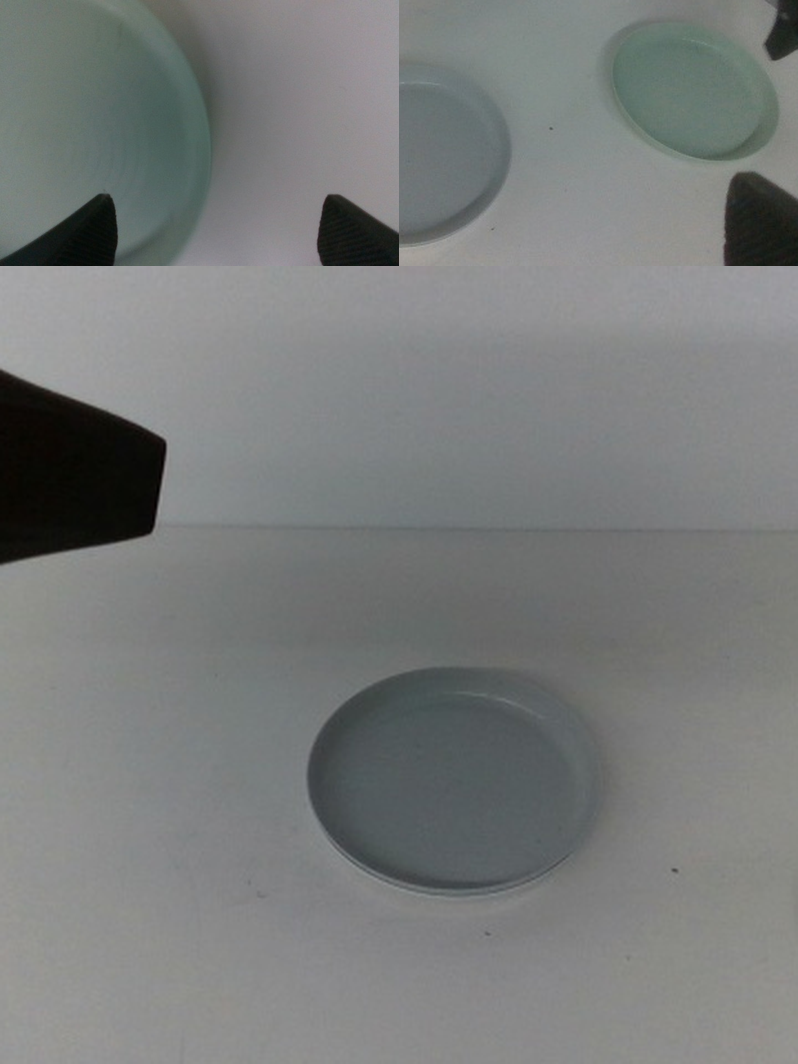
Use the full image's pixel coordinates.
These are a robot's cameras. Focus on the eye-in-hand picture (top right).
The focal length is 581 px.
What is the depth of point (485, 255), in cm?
50.3
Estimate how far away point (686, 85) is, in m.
0.652
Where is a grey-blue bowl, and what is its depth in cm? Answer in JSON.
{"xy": [406, 149], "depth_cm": 55.3}
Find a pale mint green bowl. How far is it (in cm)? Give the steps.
Location: (697, 89)
Endpoints: (614, 51), (773, 130)
Apparent size = √((773 - 614)² + (130 - 51)²) = 178 px
Real size ≈ 18.8 cm
Depth = focal length × real size / apparent size = 581 × 18.8 / 178 = 61.4 cm
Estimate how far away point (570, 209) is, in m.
0.541
